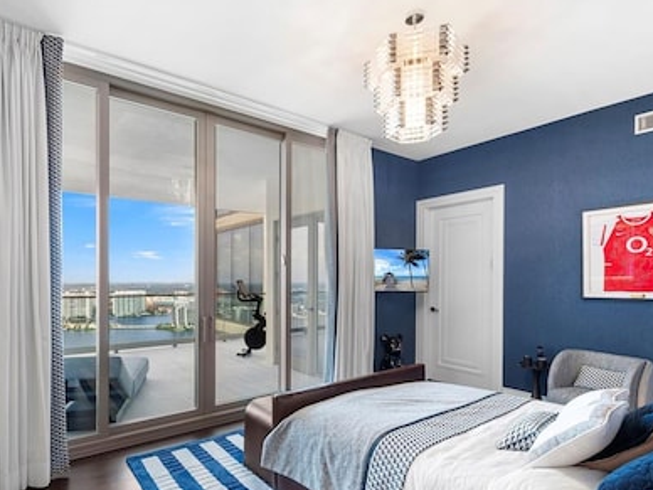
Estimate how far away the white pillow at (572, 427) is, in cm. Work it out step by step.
Opposite edges: (618, 388), (548, 467)
Real size ≈ 39.3 cm
Size in the image = √((618 − 548)² + (467 − 388)²) = 106 px
Focal length ≈ 400 px
Distance from the camera = focal length × real size / size in the image = 400 × 39.3 / 106 = 148.3 cm
